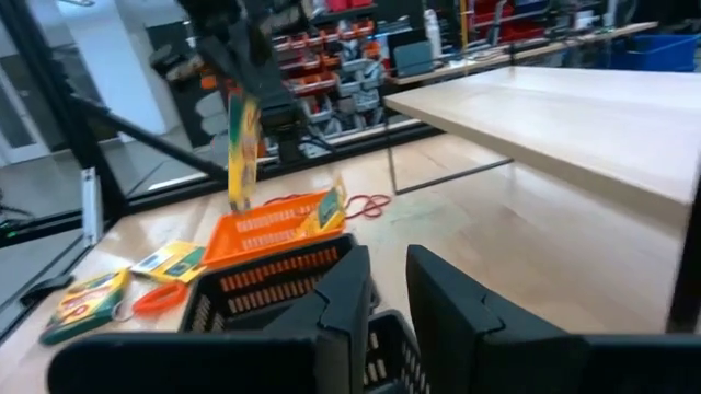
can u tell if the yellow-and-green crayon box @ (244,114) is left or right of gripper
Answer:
left
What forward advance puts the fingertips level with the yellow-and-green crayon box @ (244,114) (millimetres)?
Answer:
277 mm
